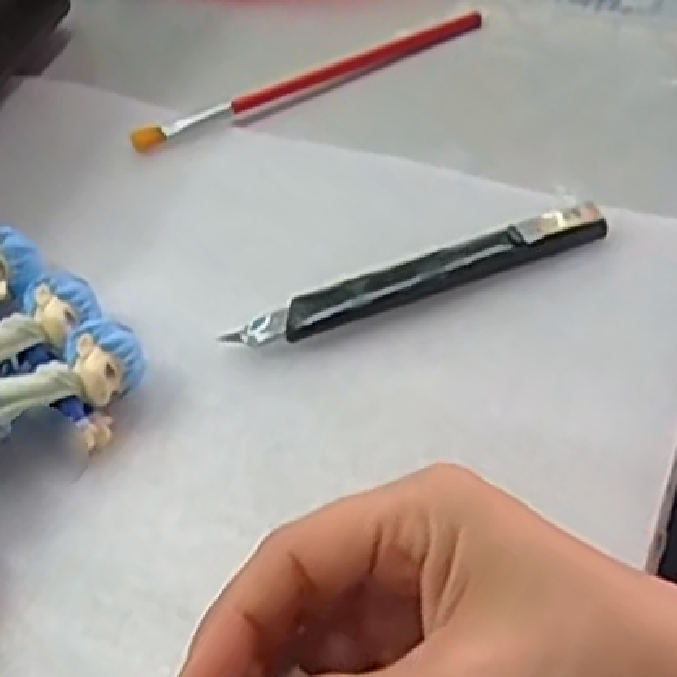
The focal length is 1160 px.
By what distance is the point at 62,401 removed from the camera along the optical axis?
1.220 ft

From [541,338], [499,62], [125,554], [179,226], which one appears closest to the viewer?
[125,554]

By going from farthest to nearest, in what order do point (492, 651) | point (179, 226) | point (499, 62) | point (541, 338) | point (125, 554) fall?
point (499, 62) → point (179, 226) → point (541, 338) → point (125, 554) → point (492, 651)

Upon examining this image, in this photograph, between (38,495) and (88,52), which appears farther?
(88,52)

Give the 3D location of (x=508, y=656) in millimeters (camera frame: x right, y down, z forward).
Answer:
(34, 65, 243)

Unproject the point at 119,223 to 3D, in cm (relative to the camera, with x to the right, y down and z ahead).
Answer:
(-8.7, -4.5, 45.2)

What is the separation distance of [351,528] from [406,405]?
0.394ft

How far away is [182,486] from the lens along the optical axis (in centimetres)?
37.1

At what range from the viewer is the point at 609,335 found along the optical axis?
1.299ft

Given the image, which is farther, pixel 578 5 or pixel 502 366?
pixel 578 5

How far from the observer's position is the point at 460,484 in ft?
0.893

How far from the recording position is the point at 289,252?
0.431m

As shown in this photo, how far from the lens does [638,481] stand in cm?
36.2

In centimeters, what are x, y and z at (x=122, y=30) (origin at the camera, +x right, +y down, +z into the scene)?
(-10.5, -15.0, 54.9)

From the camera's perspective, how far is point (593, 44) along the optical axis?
0.508m

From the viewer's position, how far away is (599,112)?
49.6 cm

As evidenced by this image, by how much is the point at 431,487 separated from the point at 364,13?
0.337 metres

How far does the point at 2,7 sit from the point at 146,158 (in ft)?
0.369

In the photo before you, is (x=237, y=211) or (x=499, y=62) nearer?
(x=237, y=211)

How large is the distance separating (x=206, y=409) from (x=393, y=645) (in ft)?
0.423

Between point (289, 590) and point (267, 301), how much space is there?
0.172 m

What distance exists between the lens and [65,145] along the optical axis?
0.486 metres

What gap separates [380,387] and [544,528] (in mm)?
123
